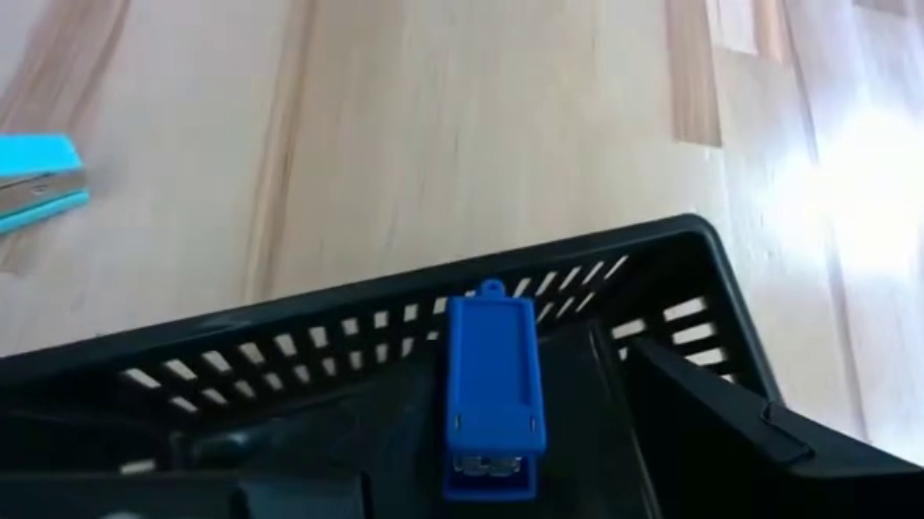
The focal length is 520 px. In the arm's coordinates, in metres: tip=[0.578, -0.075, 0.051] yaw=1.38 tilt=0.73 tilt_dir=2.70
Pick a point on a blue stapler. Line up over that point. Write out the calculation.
Blue stapler: at (492, 392)
Spot straight below the gripper: (497, 400)
Error right in the image ≈ -0.016 m
Error up in the image ≈ -0.007 m
Image right, in the arm's axes = (cos(yaw), sin(yaw)) = (cos(1.38), sin(1.38)) = (0.190, 0.982)
Image up, in the arm's axes = (-sin(yaw), cos(yaw)) = (-0.982, 0.190)
Move = error right × image right + error up × image up = -0.016 × (0.190, 0.982) + (-0.007) × (-0.982, 0.190) = (0.004, -0.017) m
New position = tip + move = (0.578, -0.075) + (0.004, -0.017) = (0.582, -0.092) m
Distance to move = √(0.004² + (-0.017)²) = 0.017 m
Already lined up (within 0.02 m)? 0.017 < 0.02, so yes
